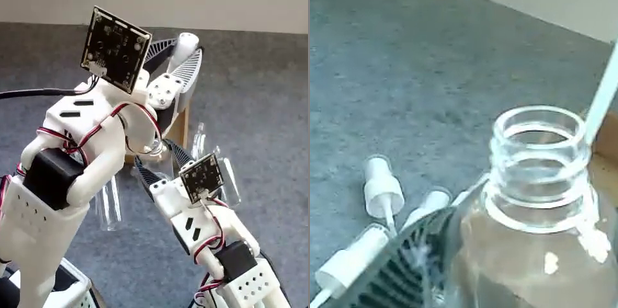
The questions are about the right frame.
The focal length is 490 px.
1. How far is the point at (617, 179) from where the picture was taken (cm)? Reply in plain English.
The point at (617, 179) is at a depth of 34.3 centimetres.
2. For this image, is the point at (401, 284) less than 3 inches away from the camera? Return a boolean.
false
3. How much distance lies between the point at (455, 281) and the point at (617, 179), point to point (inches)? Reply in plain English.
The point at (617, 179) lies at a distance from the point at (455, 281) of about 10.3 inches.
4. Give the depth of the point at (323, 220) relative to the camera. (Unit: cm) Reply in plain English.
Seen from the camera, the point at (323, 220) lies at a depth of 33.3 centimetres.
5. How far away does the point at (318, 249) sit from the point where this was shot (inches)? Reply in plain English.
The point at (318, 249) has a depth from the camera of 12.4 inches.
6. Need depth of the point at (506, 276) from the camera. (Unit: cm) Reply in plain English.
The point at (506, 276) has a depth from the camera of 10.0 centimetres.
